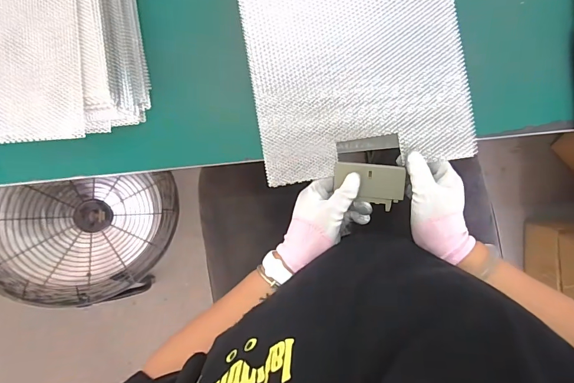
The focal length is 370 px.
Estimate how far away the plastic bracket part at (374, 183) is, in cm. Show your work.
Edges: (333, 183), (405, 189)
Real size ~ 8.9 cm
Apparent size = sqrt((405 - 333)**2 + (189 - 183)**2) = 72 px
Depth = focal length * real size / apparent size = 370 * 8.9 / 72 = 45.7 cm
